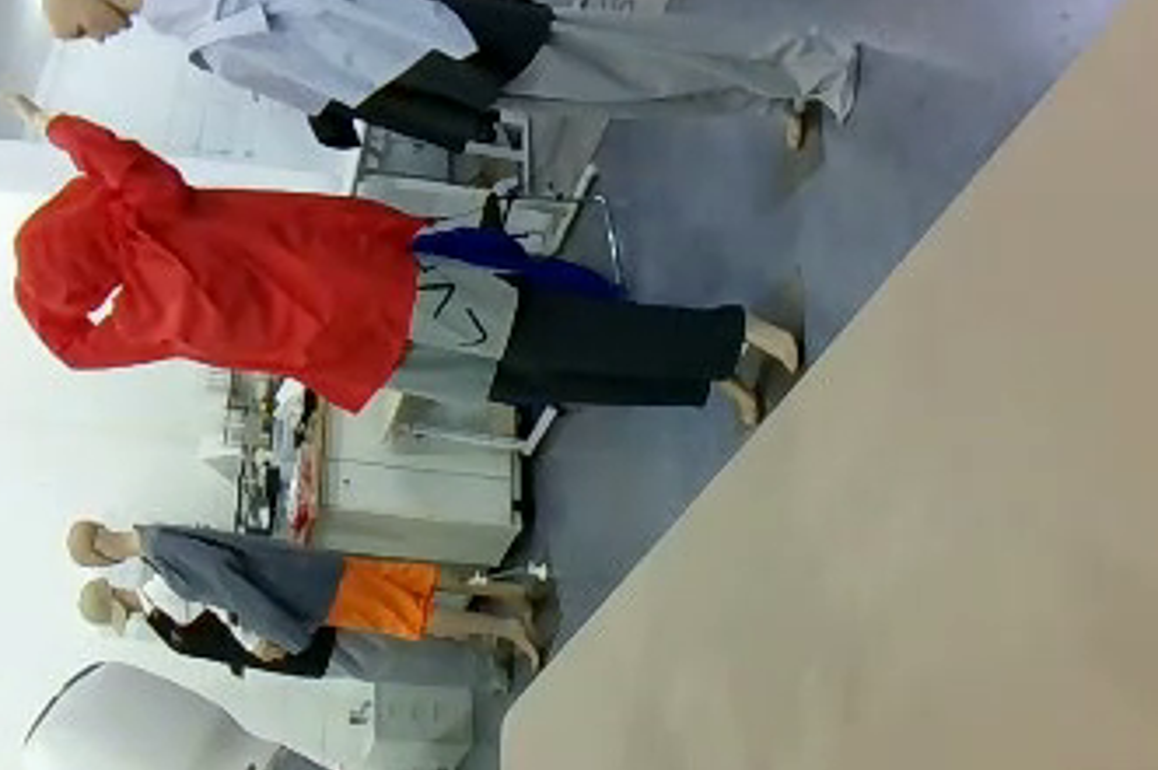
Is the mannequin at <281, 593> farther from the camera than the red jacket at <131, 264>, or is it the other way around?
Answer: the mannequin
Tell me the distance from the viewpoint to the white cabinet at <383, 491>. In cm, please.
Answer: 468.6 centimeters
